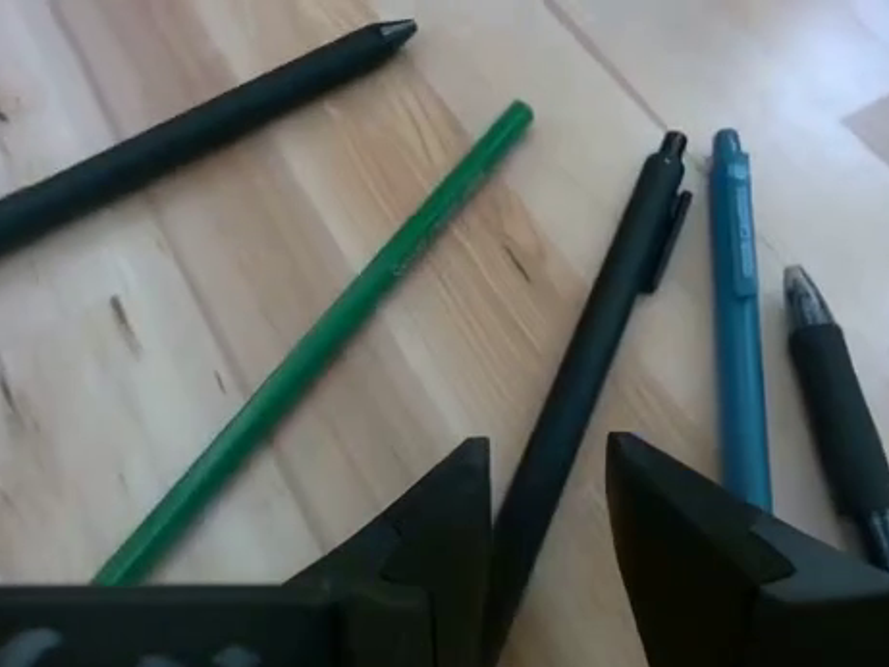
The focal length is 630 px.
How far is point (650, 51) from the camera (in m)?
0.179
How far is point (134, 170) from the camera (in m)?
0.154
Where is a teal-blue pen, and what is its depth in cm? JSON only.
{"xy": [737, 328], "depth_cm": 13.6}
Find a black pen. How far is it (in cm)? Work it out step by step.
Pixel: (608, 328)
Edges: (548, 392), (592, 411)
Apparent span = sqrt((592 - 548)^2 + (411 - 392)^2) = 48 px
Actual span: about 1.0 cm
Depth = focal length * actual span / apparent span = 630 * 1.0 / 48 = 13.1 cm
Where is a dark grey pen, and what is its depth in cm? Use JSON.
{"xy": [839, 415], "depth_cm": 12.6}
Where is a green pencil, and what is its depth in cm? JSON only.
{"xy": [328, 338], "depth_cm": 13.8}
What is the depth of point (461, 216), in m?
0.156
